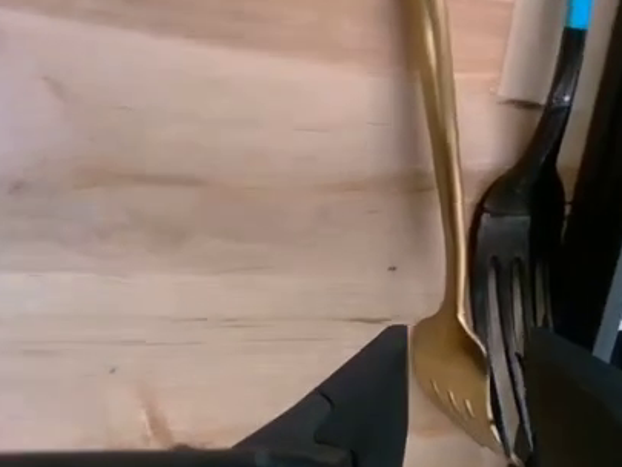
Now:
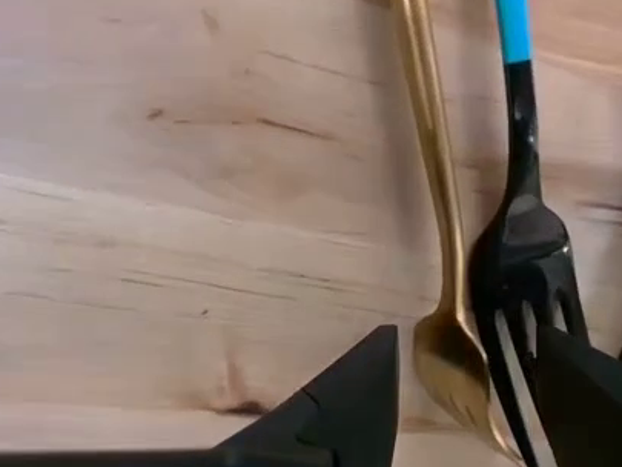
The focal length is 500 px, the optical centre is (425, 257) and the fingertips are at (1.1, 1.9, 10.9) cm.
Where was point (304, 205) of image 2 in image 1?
[195, 251]
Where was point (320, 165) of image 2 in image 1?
[201, 211]
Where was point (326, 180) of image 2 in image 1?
[211, 224]
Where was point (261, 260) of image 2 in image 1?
[164, 310]
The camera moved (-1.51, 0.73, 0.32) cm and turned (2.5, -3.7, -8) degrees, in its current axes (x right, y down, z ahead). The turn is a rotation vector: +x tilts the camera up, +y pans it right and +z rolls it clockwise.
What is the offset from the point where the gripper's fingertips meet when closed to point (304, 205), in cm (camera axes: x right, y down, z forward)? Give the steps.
In image 1: (195, 251)
Lens distortion: small
Without the rotation = (195, 251) rotated by (-2.5, 3.7, 8) degrees = (235, 244)
Parallax in x = 235 − 304 = -69 px
Pixels from centre = 235 − 425 = -190 px
Depth = (focal length × move right − pixels from centre × move ahead) / parallax = (500 × (-1.51) − (-190) × 0.32) / (-69) = (-755 − (-60.8)) / (-69) = -694.2 / (-69) = 10.1 cm
Right of the camera = (x − centre x) × depth / focal length = (304 − 425) × 10.1 / 500 = -2.4 cm
Down from the camera = (y − centre y) × depth / focal length = (205 − 257) × 10.1 / 500 = -1.1 cm
Offset = (right, down, depth) − fingertips = (-2.4, -1.1, 10.1) − (1.1, 1.9, 10.9) = (-3.5, -3.0, -0.8) cm
Between the fingers? no
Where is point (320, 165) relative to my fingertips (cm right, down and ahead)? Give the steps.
In image 1: (201, 211)
Lens distortion: small
Without the rotation = (201, 211) rotated by (-2.5, 3.7, 8) degrees = (246, 206)
Parallax in x = 246 − 320 = -74 px
Pixels from centre = 246 − 425 = -179 px
Depth = (focal length × move right − pixels from centre × move ahead) / parallax = (500 × (-1.51) − (-179) × 0.32) / (-74) = (-755 − (-57.28)) / (-74) = -697.72 / (-74) = 9.4 cm
Right of the camera = (x − centre x) × depth / focal length = (320 − 425) × 9.4 / 500 = -2.0 cm
Down from the camera = (y − centre y) × depth / focal length = (165 − 257) × 9.4 / 500 = -1.7 cm
Offset = (right, down, depth) − fingertips = (-2.0, -1.7, 9.4) − (1.1, 1.9, 10.9) = (-3.1, -3.6, -1.5) cm
Between the fingers? no
